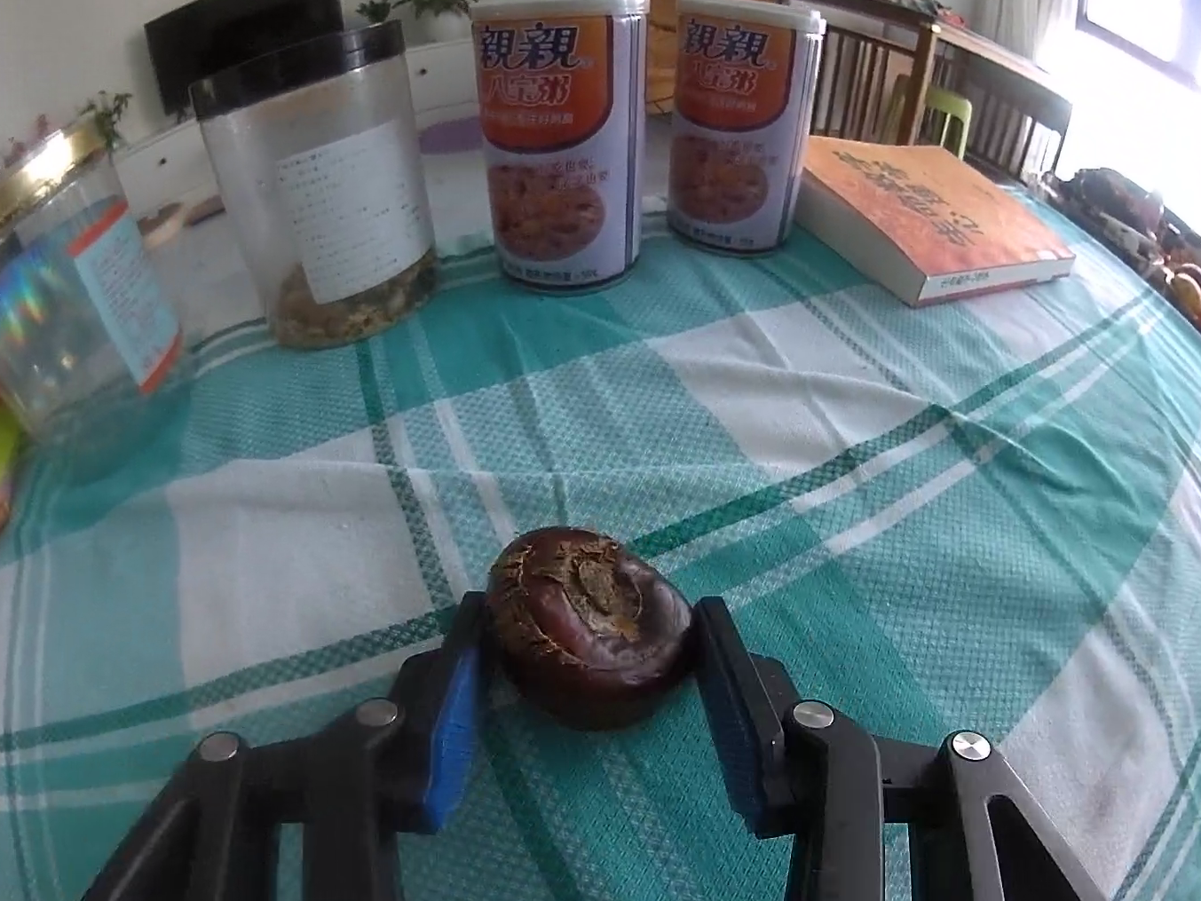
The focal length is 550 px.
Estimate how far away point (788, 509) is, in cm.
14.8
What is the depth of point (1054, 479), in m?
0.151
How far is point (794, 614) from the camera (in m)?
0.128
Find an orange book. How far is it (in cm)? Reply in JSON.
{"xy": [915, 218], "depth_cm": 22.7}
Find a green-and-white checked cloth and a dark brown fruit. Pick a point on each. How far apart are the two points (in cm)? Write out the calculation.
Green-and-white checked cloth: pixel (1023, 515), depth ~ 14.3 cm
Dark brown fruit: pixel (589, 627), depth ~ 10.2 cm
Gap across the image ~ 14.8 cm
Depth gap = 14.3 - 10.2 = 4.1 cm
Distance = sqrt(gap across the image**2 + depth gap**2) = sqrt(14.8**2 + 4.1**2) = 15.4 cm
